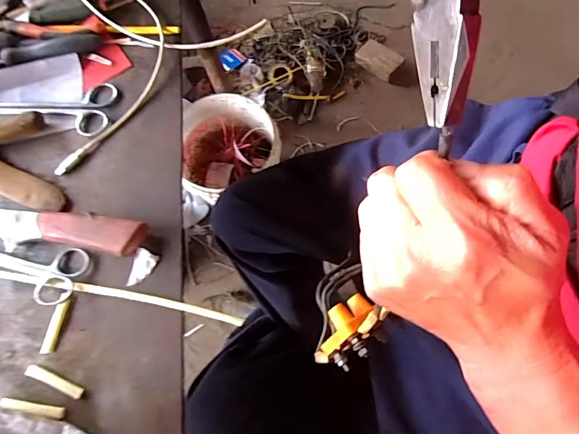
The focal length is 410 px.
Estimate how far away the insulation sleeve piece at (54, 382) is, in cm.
31.0
